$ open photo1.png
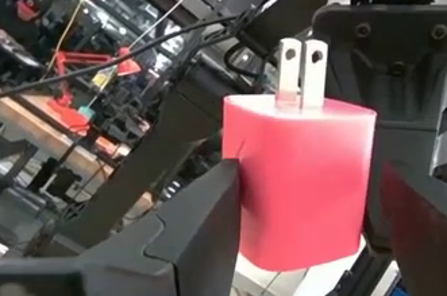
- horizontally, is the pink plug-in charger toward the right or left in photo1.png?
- right
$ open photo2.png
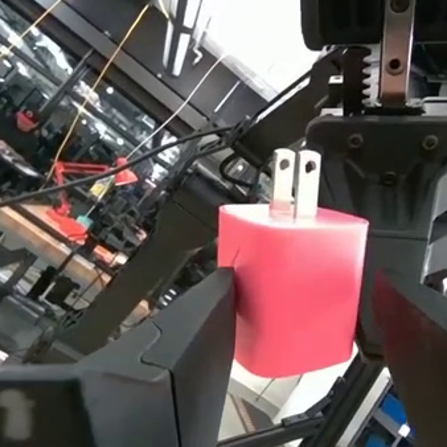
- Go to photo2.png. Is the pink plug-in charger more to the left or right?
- right
